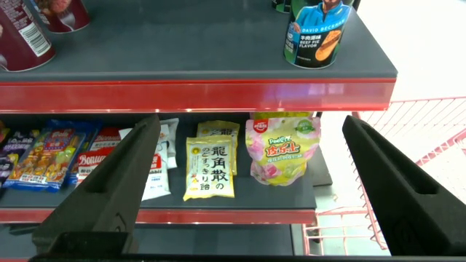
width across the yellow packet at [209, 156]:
13.3 cm.
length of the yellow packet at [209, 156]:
18.9 cm.
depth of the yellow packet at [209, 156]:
72.6 cm.
